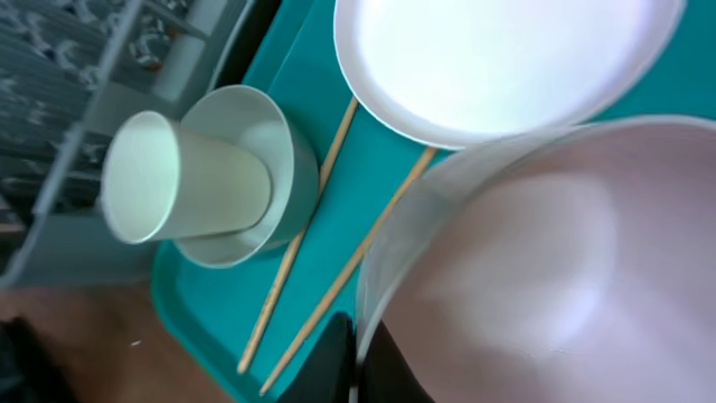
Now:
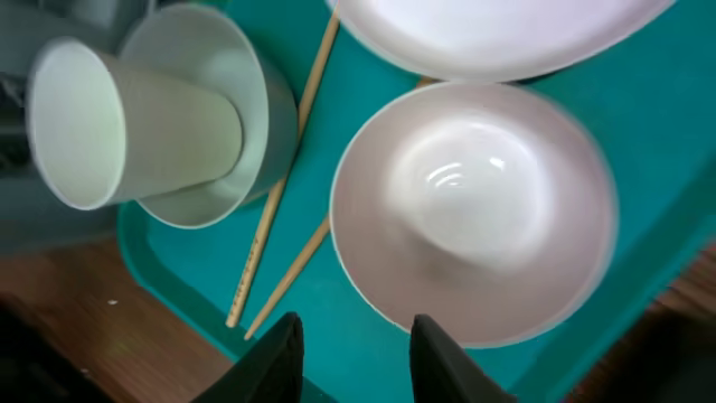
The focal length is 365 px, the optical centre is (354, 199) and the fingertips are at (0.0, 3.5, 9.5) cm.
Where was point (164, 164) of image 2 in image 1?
[204, 208]
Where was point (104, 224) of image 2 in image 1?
[139, 267]
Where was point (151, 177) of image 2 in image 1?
[192, 218]
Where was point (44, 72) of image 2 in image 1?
[125, 132]
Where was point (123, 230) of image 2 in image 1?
[157, 272]
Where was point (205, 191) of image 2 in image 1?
[232, 239]
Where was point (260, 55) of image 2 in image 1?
[291, 125]
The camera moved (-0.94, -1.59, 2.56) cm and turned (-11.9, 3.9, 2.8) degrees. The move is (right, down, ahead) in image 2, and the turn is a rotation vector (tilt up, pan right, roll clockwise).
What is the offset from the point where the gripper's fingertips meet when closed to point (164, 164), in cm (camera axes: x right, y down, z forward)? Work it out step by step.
Same point in image 1: (204, 208)
Lens distortion: small
Without the rotation = (204, 208) rotated by (11.9, -3.9, -2.8) degrees = (170, 139)
Shift in y = 139 − 164 = -25 px
Pixels from centre = 139 − 199 = -60 px
Depth = (focal length × move down − pixels from centre × move ahead) ÷ shift = (365 × (-1.59) − (-60) × 2.56) ÷ (-25) = (-580.35 − (-153.6)) ÷ (-25) = -426.75 ÷ (-25) = 17.1 cm
Right of the camera = (x − centre x) × depth ÷ focal length = (164 − 354) × 17.1 ÷ 365 = -8.9 cm
Down from the camera = (y − centre y) × depth ÷ focal length = (164 − 199) × 17.1 ÷ 365 = -1.6 cm
From the fingertips = (right, down, depth) − fingertips = (-8.9, -1.6, 17.1) − (0.0, 3.5, 9.5) = (-8.9, -5.1, 7.6) cm
Between the fingers? no
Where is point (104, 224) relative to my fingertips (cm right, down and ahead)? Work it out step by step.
Same point in image 1: (139, 267)
Lens distortion: small
Without the rotation = (139, 267) rotated by (11.9, -3.9, -2.8) degrees = (111, 203)
Shift in y = 203 − 224 = -21 px
Pixels from centre = 203 − 199 = 4 px
Depth = (focal length × move down − pixels from centre × move ahead) ÷ shift = (365 × (-1.59) − 4 × 2.56) ÷ (-21) = (-580.35 − 10.24) ÷ (-21) = -590.59 ÷ (-21) = 28.1 cm
Right of the camera ≈ -19.5 cm
Down from the camera ≈ 1.9 cm
From the fingertips = (right, down, depth) − fingertips = (-19.5, 1.9, 28.1) − (0.0, 3.5, 9.5) = (-19.5, -1.6, 18.6) cm
Between the fingers? no
